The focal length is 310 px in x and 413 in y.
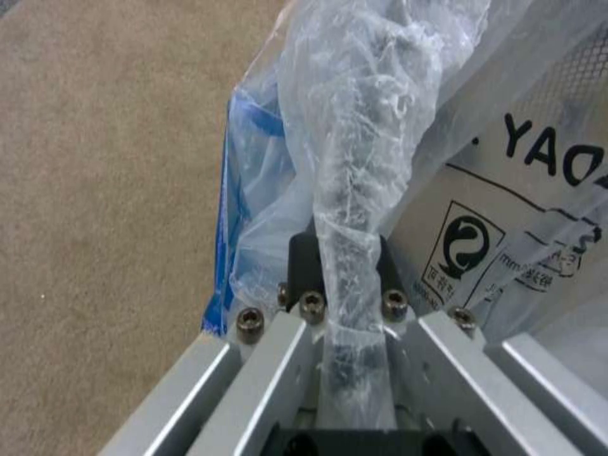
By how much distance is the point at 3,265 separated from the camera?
0.36 metres

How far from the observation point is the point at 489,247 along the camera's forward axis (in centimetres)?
20.8

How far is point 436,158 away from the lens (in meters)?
0.21

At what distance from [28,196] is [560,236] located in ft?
1.78

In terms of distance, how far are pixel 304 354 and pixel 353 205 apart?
39mm

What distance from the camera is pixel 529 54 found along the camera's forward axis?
0.17m

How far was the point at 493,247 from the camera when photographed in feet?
0.68

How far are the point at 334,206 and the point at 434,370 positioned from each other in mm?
47

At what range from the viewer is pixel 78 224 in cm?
38.0

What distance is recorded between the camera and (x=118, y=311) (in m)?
0.37

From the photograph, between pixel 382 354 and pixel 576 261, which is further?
pixel 576 261

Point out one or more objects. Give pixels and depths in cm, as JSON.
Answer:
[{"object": "plastic bag liner", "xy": [354, 158], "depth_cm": 10.2}]

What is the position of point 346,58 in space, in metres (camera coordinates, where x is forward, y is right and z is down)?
(0.107, 0.016, -0.045)

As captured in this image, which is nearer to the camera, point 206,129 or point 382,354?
point 382,354

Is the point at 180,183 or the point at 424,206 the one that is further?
the point at 180,183

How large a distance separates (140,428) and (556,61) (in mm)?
224

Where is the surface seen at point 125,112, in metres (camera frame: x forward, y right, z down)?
(0.440, -0.257, -0.127)

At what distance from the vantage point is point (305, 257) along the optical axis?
0.386 ft
